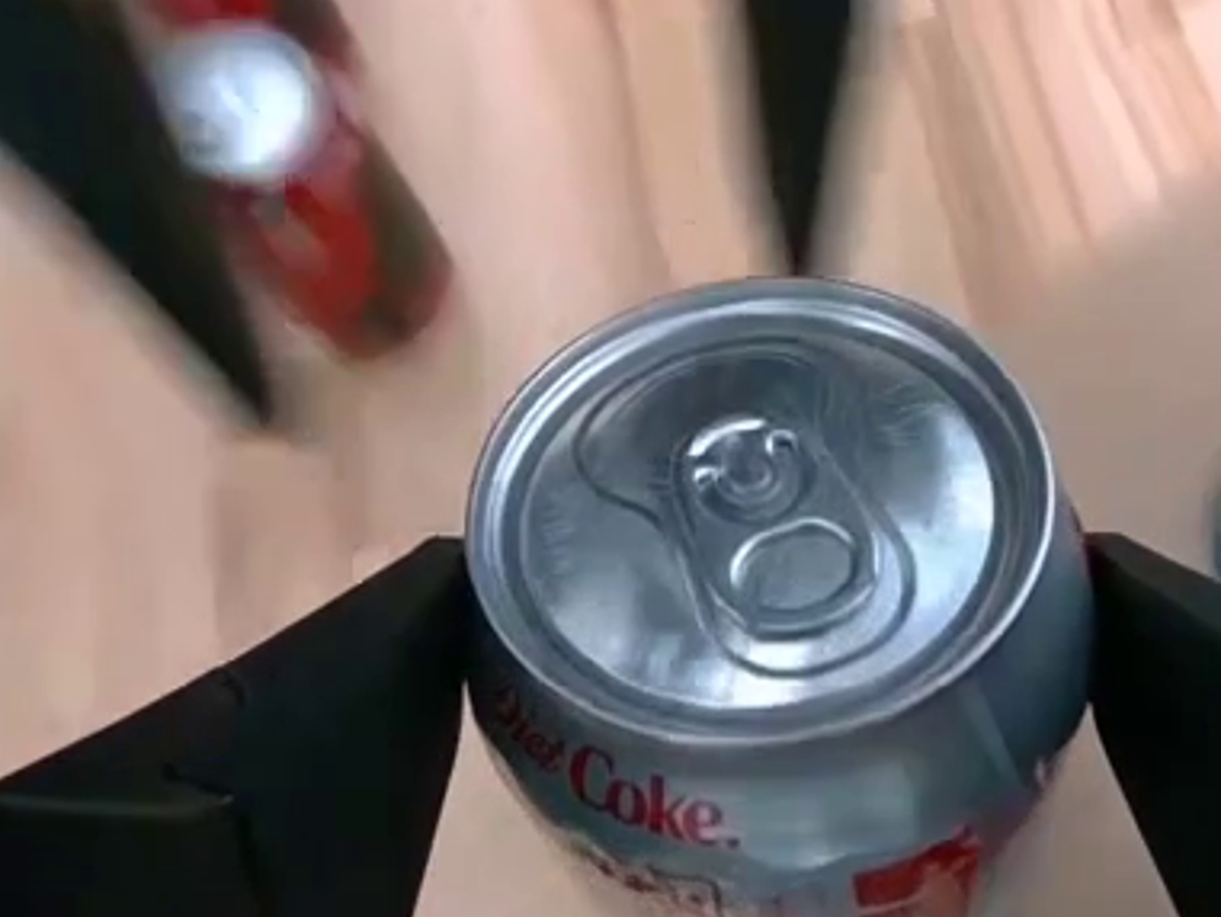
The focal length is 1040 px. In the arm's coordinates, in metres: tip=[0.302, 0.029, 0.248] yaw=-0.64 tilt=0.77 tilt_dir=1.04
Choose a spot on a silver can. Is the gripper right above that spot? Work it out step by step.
Silver can: pixel (777, 585)
Going straight down, the gripper lands at: (785, 575)
Offset right in the picture ≈ -0.001 m
Offset up in the picture ≈ -0.006 m
Picture right, in the arm's axes = (cos(yaw), sin(yaw)) = (cos(-0.64), sin(-0.64)) = (0.802, -0.597)
Picture up, in the arm's axes = (-sin(yaw), cos(yaw)) = (0.597, 0.802)
Move = offset right * picture right + offset up * picture up = -0.001 * (0.802, -0.597) + (-0.006) * (0.597, 0.802) = (-0.004, -0.004) m
Target = tip + move = (0.302, 0.029) + (-0.004, -0.004) = (0.298, 0.025) m
Length of the move = sqrt((-0.004)^2 + (-0.004)^2) = 0.006 m
Lined up (within 0.02 m)? 0.006 < 0.02, so yes
